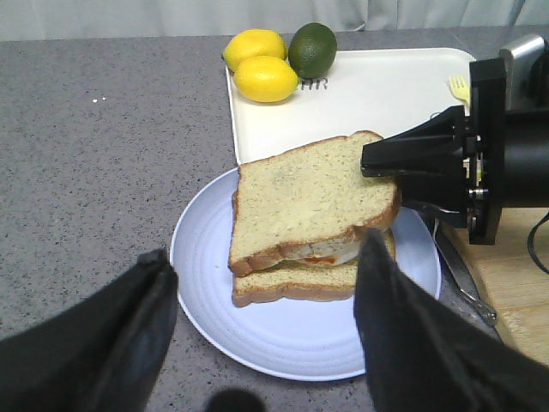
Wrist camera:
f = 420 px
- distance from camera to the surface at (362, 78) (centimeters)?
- 60.9 centimeters
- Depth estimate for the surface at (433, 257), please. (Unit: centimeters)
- 35.1 centimeters
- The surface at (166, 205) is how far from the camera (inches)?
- 16.6 inches
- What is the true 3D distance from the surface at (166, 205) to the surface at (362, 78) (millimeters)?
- 347 millimeters
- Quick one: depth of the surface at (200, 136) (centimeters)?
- 50.4 centimeters
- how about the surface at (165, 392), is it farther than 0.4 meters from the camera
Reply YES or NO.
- NO
